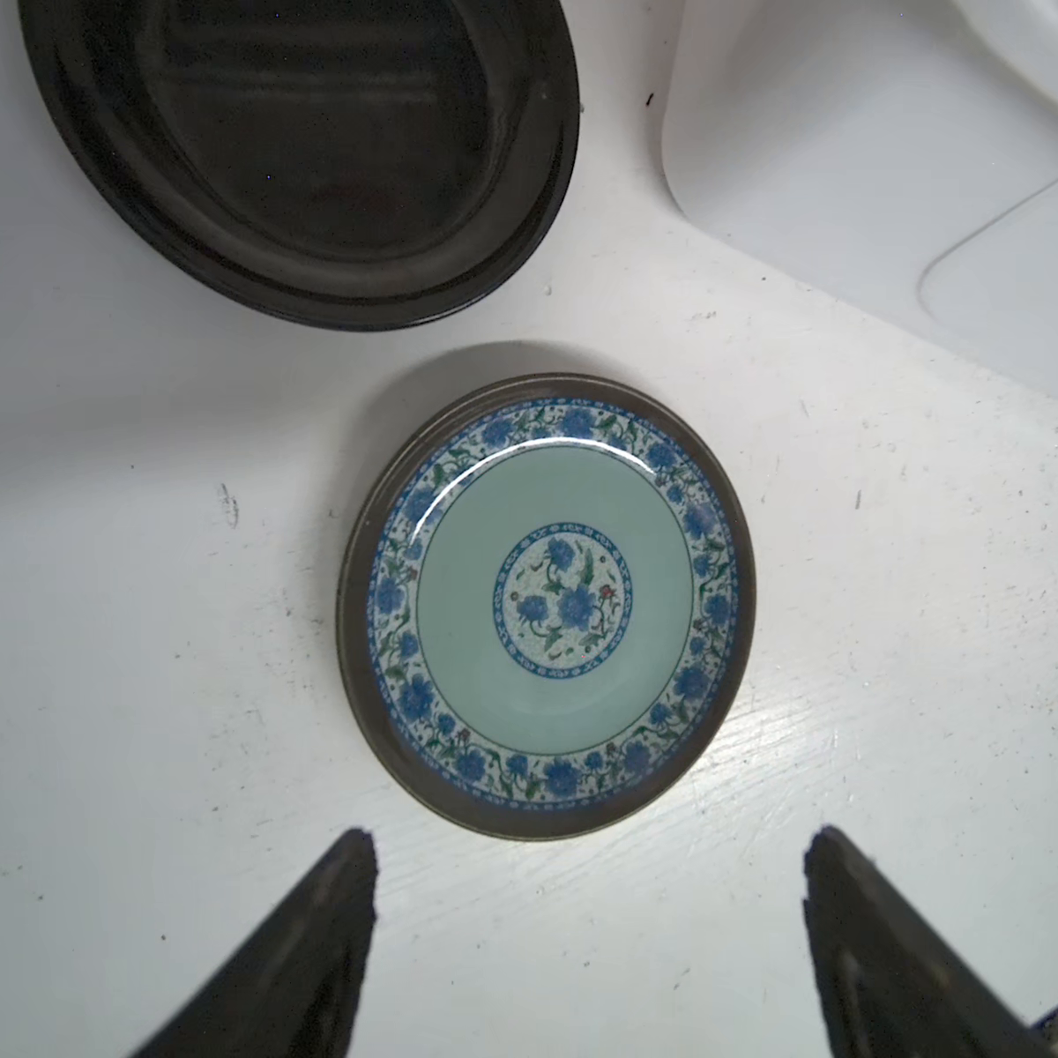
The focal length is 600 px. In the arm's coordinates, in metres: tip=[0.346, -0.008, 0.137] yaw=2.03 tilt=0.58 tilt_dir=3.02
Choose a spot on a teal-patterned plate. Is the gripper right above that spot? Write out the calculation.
Teal-patterned plate: at (548, 585)
Going straight down, the gripper lands at: (465, 675)
Error right in the image ≈ 0.031 m
Error up in the image ≈ 0.028 m
Image right, in the arm's axes = (cos(yaw), sin(yaw)) = (cos(2.03), sin(2.03)) = (-0.443, 0.896)
Image up, in the arm's axes = (-sin(yaw), cos(yaw)) = (-0.896, -0.443)
Move = error right × image right + error up × image up = 0.031 × (-0.443, 0.896) + 0.028 × (-0.896, -0.443) = (-0.039, 0.015) m
Target = tip + move = (0.346, -0.008) + (-0.039, 0.015) = (0.307, 0.007) m
Length of the move = √((-0.039)² + 0.015²) = 0.042 m
Lined up (within 0.02 m)? 0.042 ≥ 0.02, so no
